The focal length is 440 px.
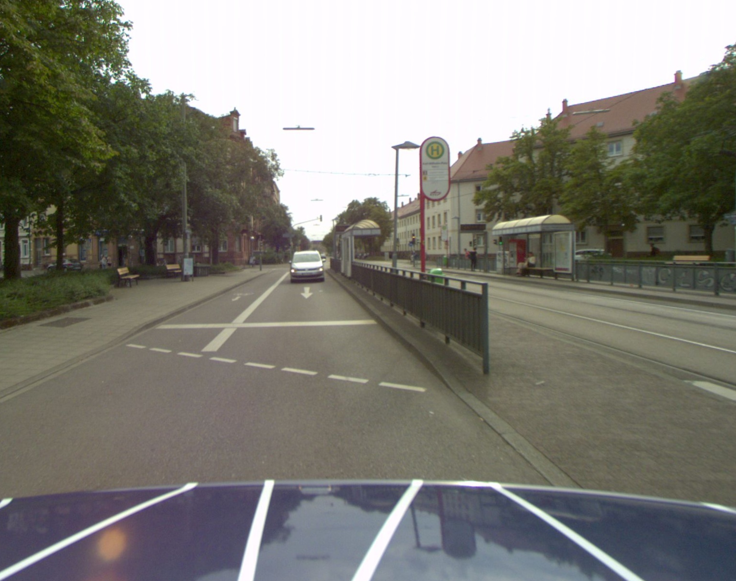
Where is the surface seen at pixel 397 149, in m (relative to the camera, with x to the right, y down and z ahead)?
(0.60, -3.44, 10.89)

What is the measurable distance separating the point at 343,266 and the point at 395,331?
1623 centimetres

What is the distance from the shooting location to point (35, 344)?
714 cm

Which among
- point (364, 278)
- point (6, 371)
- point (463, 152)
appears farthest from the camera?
point (463, 152)

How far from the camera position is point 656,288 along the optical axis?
1777 cm

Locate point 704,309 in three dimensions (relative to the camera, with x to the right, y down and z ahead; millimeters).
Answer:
(7641, 386, 12524)

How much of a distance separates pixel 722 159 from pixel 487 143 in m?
34.0

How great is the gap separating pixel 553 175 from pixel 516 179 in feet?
29.6

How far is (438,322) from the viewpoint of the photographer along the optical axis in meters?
7.03

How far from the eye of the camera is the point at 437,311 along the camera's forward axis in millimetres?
7107

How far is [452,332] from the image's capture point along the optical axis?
6.35 m

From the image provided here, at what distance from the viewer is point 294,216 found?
228 feet

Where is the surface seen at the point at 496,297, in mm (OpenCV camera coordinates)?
(3803, 190, 15167)

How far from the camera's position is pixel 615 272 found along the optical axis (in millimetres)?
19252

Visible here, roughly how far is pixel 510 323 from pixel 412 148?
15.4ft

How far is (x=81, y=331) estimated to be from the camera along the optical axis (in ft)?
27.4

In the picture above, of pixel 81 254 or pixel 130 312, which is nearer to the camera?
pixel 130 312

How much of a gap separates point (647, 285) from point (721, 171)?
15.4 m

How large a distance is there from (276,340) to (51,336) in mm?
4547

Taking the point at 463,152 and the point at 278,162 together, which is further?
the point at 463,152

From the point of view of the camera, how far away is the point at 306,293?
1611 centimetres

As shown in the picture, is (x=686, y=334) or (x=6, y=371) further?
(x=686, y=334)

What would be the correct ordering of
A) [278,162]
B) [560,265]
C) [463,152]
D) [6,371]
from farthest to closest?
[463,152]
[278,162]
[560,265]
[6,371]
